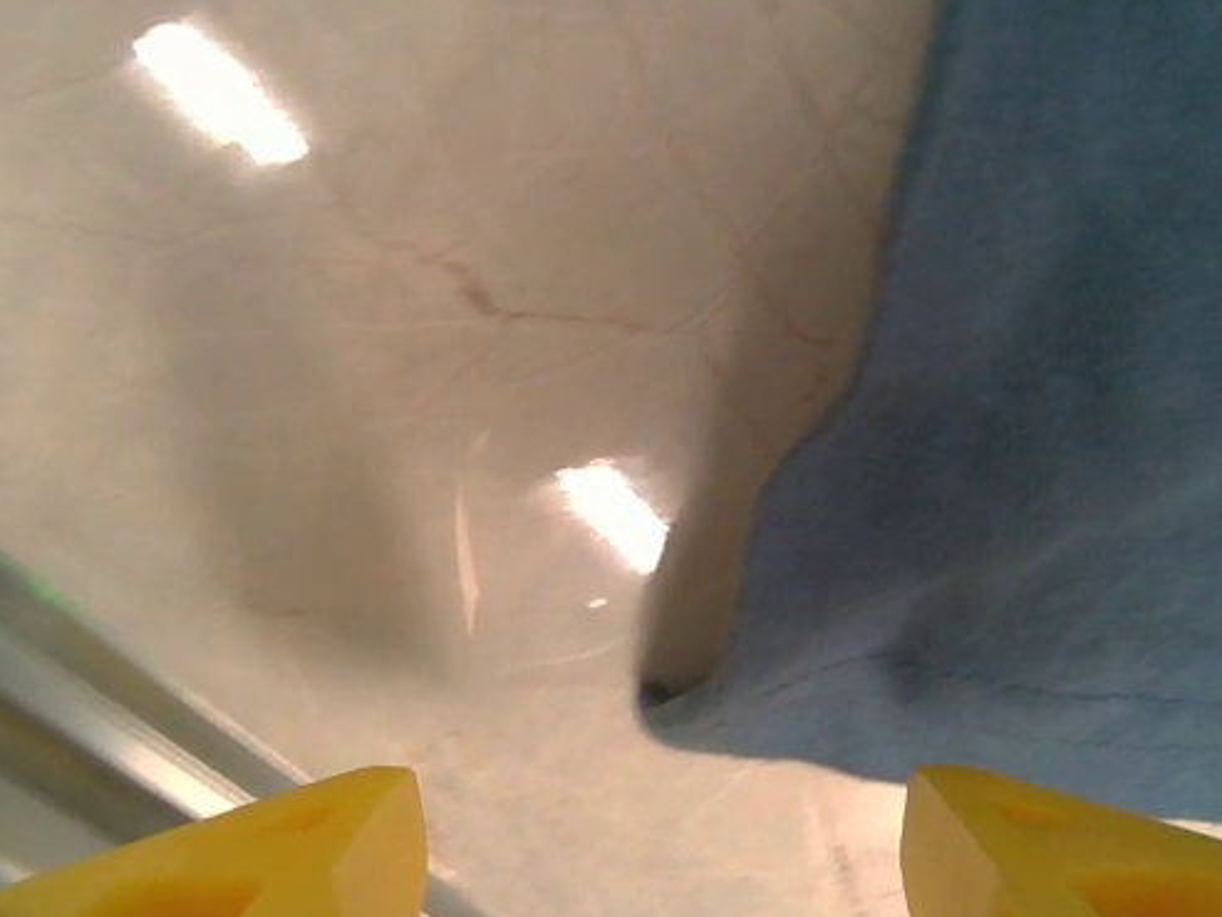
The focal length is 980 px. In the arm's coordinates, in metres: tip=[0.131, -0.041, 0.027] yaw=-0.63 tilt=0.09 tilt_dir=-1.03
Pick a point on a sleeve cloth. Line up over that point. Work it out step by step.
Sleeve cloth: at (1166, 348)
Spot straight below the gripper: (649, 698)
Error right in the image ≈ 0.045 m
Error up in the image ≈ 0.042 m
Image right, in the arm's axes = (cos(yaw), sin(yaw)) = (cos(-0.63), sin(-0.63)) = (0.808, -0.589)
Image up, in the arm's axes = (-sin(yaw), cos(yaw)) = (0.589, 0.808)
Move = error right × image right + error up × image up = 0.045 × (0.808, -0.589) + 0.042 × (0.589, 0.808) = (0.061, 0.007) m
New position = tip + move = (0.131, -0.041) + (0.061, 0.007) = (0.192, -0.034) m
Distance to move = √(0.061² + 0.007²) = 0.061 m
Already lined up (within 0.02 m)? 0.061 ≥ 0.02, so no
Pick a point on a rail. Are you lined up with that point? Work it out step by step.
Rail: at (26, 670)
Spot straight below the gripper: (649, 698)
Error right in the image ≈ -0.067 m
Error up in the image ≈ 0.007 m
Image right, in the arm's axes = (cos(yaw), sin(yaw)) = (cos(-0.63), sin(-0.63)) = (0.808, -0.589)
Image up, in the arm's axes = (-sin(yaw), cos(yaw)) = (0.589, 0.808)
Move = error right × image right + error up × image up = -0.067 × (0.808, -0.589) + 0.007 × (0.589, 0.808) = (-0.050, 0.045) m
New position = tip + move = (0.131, -0.041) + (-0.050, 0.045) = (0.081, 0.004) m
Distance to move = √((-0.050)² + 0.045²) = 0.067 m
Lined up (within 0.02 m)? 0.067 ≥ 0.02, so no
